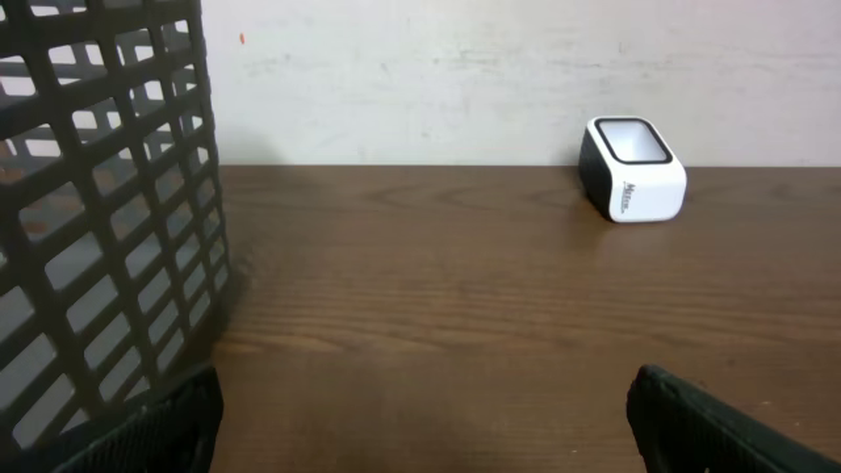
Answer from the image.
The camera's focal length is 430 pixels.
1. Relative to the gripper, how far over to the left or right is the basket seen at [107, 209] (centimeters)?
Looks like 13.9 cm to the left.
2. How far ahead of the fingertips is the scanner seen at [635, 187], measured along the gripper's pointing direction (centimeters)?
35.6 cm in the pointing direction.
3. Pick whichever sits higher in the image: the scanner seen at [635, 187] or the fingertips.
In the image, the scanner seen at [635, 187] appears higher than the fingertips.
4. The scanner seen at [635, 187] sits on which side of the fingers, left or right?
I'm going with right.
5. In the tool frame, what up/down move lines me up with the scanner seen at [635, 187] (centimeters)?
It's 7.7 cm down in the gripper's frame.
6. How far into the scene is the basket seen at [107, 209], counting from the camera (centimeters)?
That's 18.6 cm.
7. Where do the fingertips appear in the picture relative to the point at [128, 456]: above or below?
The fingertips appear above the point at [128, 456] in the picture.
